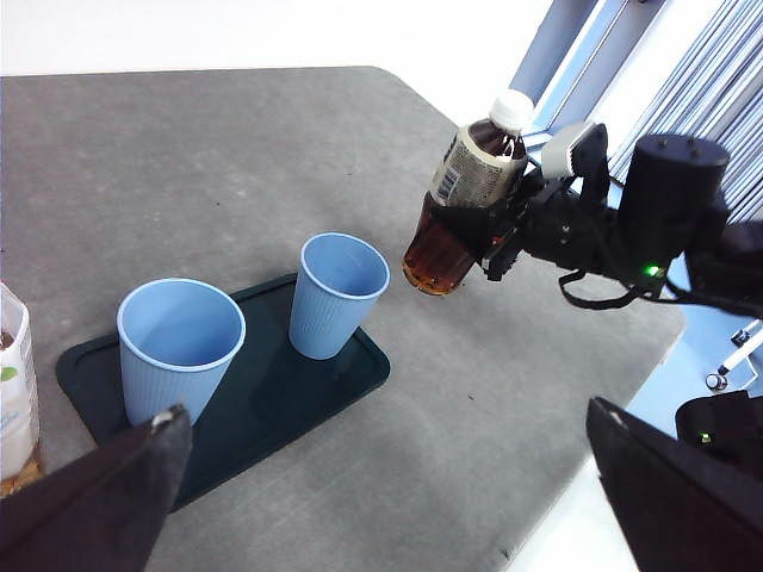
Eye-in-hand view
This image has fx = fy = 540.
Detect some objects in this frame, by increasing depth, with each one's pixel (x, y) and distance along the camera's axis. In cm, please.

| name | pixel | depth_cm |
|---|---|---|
| white plastic container | [20, 465] | 31.9 |
| blue plastic cup | [179, 339] | 42.8 |
| black tray | [271, 395] | 49.1 |
| blue plastic cup | [341, 277] | 53.5 |

